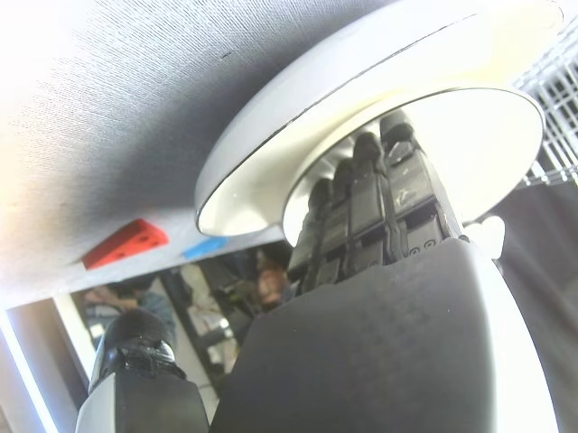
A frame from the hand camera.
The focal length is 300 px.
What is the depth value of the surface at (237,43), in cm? about 8.7 cm
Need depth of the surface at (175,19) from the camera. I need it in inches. about 2.8 in
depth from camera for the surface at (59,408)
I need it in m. about 0.385 m
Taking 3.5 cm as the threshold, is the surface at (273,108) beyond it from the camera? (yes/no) yes
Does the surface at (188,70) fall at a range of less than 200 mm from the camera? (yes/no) yes
